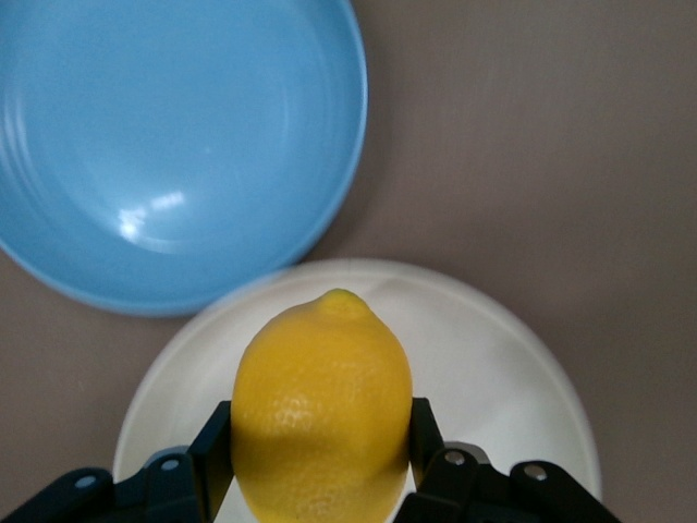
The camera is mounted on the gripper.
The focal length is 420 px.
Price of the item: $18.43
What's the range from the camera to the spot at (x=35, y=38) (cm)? 20.0 centimeters.
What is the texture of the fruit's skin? Slightly bumpy and dimpled
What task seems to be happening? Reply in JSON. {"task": "picking up or placing a lemon", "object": "lemon", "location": "over the cream-white plate"}
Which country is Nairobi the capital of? Nairobi is the capital of Kenya.
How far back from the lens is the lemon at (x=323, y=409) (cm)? 11.7 centimeters.
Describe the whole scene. A black gripper holds a yellow lemon above a cream-white plate. A glossy blue plate sits to the upper left, and both plates rest on a brownish-grey surface.
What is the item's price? The item's price is $18.43.
